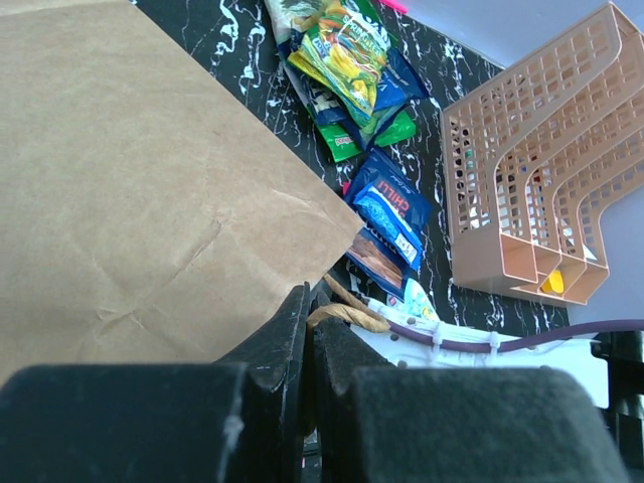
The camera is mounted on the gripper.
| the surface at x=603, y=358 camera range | 25.9 cm |
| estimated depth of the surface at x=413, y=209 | 57.7 cm |
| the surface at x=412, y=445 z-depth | 2.9 cm |
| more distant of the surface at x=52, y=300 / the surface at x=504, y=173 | The surface at x=504, y=173 |
